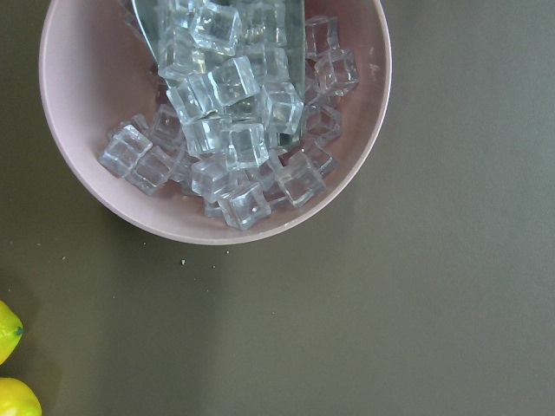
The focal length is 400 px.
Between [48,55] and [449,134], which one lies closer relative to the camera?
[48,55]

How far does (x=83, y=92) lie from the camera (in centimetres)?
25.7

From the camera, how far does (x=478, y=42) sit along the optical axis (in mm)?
316

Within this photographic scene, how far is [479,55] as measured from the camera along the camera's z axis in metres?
0.32

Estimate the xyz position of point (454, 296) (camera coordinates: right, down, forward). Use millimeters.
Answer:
(143, 73, 325)

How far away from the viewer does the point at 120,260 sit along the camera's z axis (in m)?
0.33

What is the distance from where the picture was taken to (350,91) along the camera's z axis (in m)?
0.27

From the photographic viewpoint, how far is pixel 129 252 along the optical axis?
33.0cm

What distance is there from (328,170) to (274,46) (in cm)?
8.1

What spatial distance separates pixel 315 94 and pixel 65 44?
0.16 meters

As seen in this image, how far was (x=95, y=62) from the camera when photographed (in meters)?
0.26

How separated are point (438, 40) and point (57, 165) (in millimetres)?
323

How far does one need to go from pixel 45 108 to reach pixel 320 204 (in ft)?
0.55

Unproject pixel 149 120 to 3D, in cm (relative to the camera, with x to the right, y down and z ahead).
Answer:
(-9.8, -6.5, 30.5)

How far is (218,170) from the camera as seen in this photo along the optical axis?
246 mm

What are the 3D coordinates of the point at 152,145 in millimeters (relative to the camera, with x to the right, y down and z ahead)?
(-85, -41, 269)

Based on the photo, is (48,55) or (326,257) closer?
(48,55)

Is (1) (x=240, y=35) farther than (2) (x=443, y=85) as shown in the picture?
No

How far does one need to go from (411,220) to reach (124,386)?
10.79 inches

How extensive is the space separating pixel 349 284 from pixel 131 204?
7.13 inches

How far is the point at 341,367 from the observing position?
0.33m
